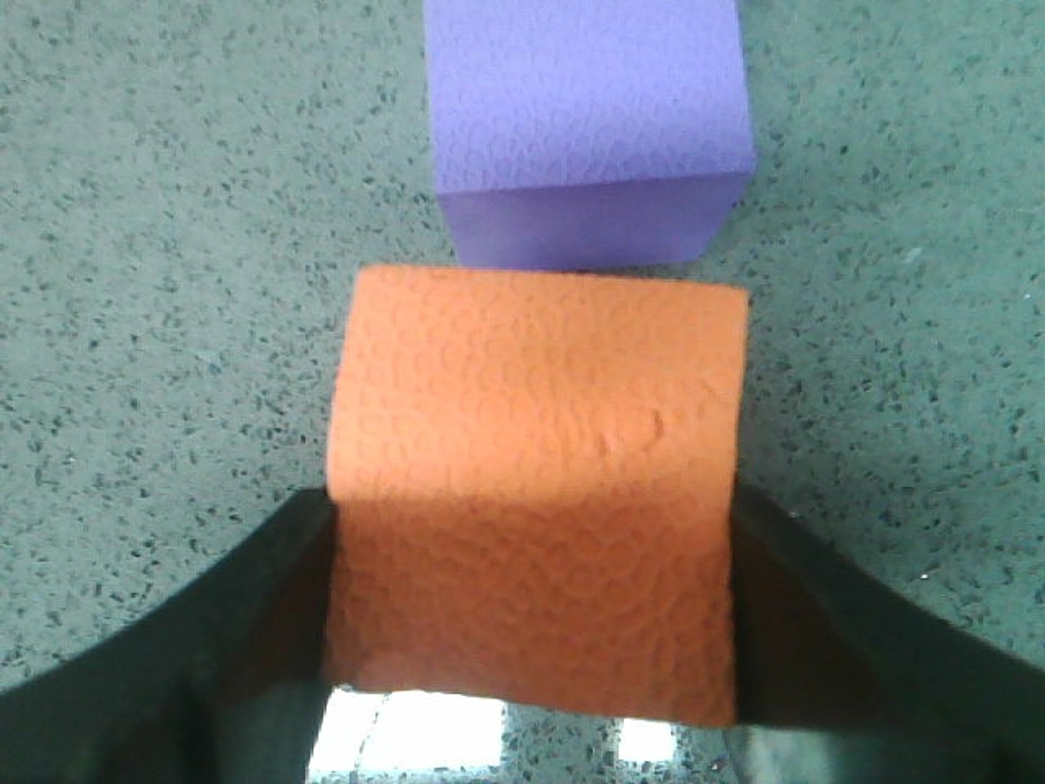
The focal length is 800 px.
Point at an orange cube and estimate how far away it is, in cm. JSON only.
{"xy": [539, 492], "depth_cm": 10.6}
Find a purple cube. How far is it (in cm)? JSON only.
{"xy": [580, 123], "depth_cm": 15.0}
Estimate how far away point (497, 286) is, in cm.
11.3
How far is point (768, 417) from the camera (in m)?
0.199
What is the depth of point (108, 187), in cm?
21.5
